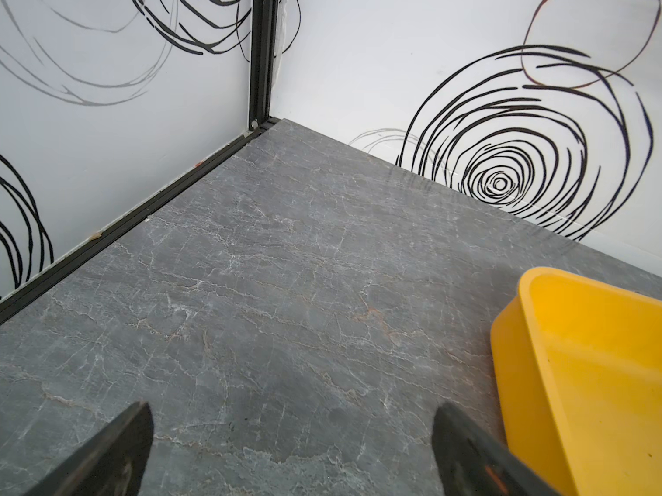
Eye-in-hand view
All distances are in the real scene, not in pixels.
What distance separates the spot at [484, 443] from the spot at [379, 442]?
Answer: 175 millimeters
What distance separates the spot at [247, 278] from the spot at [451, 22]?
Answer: 426 millimeters
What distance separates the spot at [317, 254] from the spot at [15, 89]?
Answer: 303 millimeters
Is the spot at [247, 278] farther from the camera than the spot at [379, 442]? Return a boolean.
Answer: true
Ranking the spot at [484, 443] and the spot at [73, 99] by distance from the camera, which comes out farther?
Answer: the spot at [73, 99]
